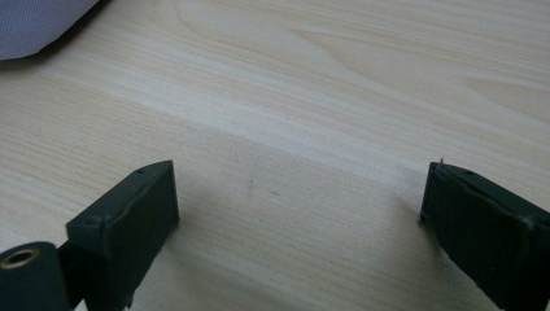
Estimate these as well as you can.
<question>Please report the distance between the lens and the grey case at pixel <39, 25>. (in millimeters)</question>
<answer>roughly 125 mm</answer>
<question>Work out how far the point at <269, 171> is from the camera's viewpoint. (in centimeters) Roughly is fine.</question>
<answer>roughly 11 cm</answer>
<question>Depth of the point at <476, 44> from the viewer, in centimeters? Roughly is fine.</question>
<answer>roughly 14 cm</answer>
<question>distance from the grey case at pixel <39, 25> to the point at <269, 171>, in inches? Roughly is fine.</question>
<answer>roughly 5 in</answer>
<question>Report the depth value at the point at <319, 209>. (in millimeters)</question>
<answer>roughly 104 mm</answer>
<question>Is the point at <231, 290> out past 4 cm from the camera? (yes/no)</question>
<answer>yes</answer>
